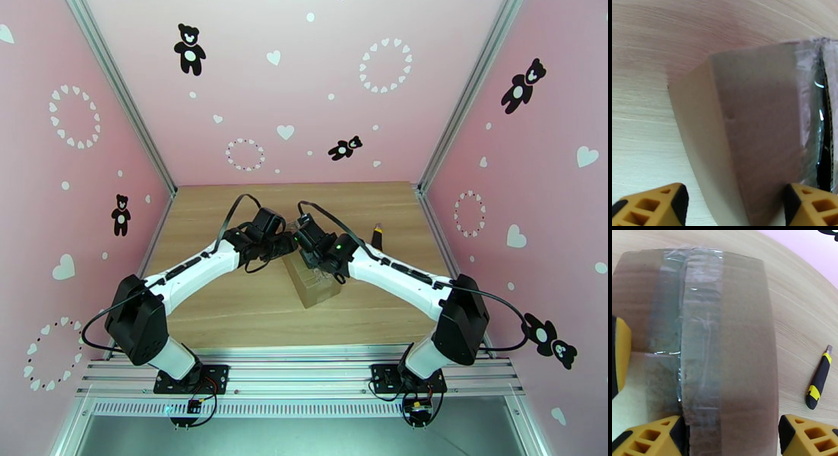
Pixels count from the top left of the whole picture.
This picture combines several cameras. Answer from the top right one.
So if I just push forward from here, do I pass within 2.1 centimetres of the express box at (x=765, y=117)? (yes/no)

no

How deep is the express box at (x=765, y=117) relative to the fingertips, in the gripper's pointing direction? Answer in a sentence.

Moving straight along its axis, the tool tip reaches the level of the express box at (x=765, y=117) after 5 millimetres.

